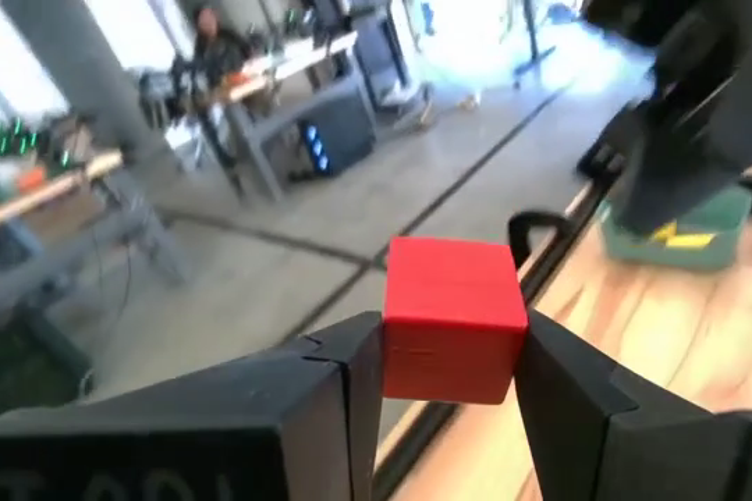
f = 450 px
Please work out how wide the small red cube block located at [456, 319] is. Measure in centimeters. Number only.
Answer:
3.1
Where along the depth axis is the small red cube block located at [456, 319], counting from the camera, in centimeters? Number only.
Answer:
9.7
